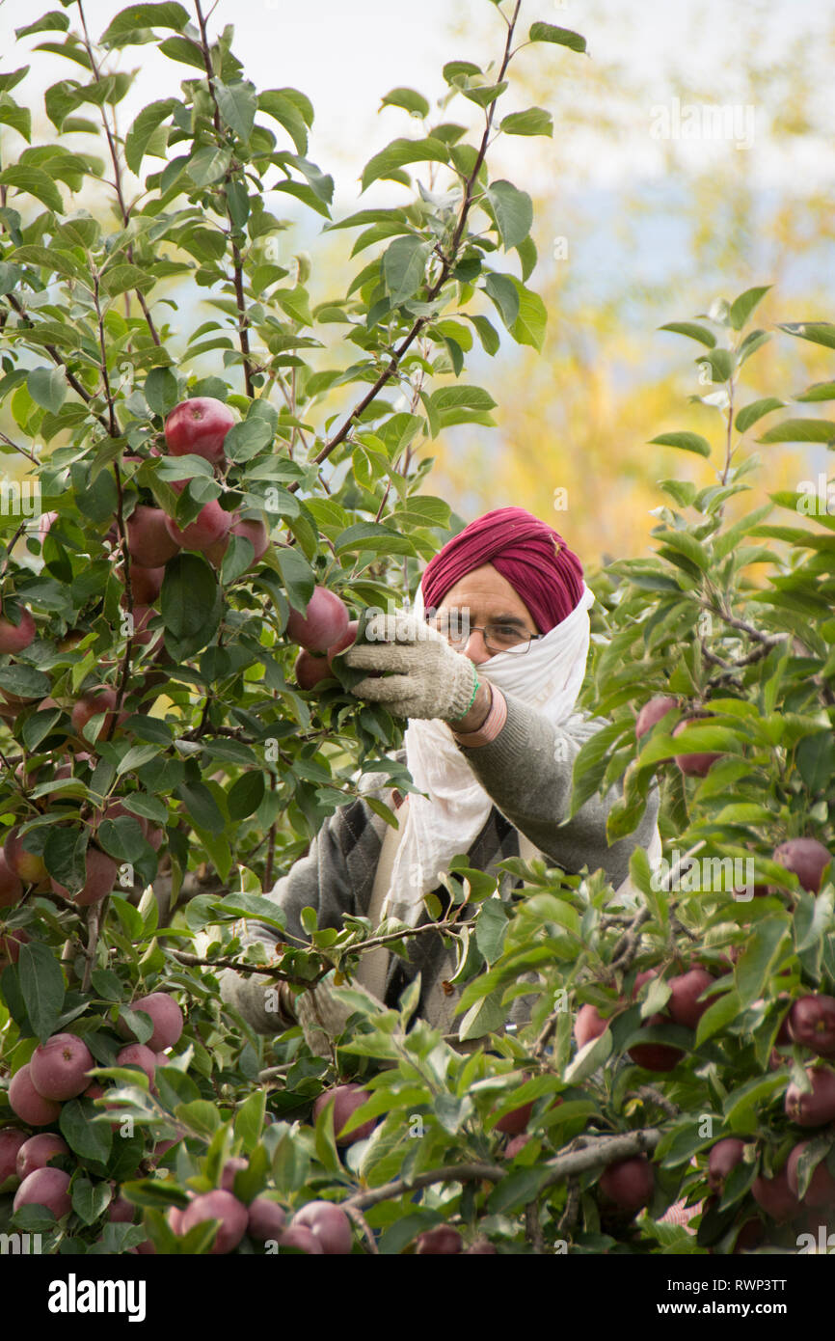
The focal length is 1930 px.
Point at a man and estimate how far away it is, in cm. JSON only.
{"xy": [459, 760], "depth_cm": 254.5}
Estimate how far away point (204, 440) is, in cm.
178.3
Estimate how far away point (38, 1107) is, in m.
1.870
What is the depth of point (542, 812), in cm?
231.6
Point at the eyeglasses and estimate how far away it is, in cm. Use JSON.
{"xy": [490, 635], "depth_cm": 259.4}
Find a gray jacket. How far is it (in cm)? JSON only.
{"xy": [515, 810], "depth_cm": 230.9}
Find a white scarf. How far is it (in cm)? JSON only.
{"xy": [452, 769], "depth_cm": 256.6}
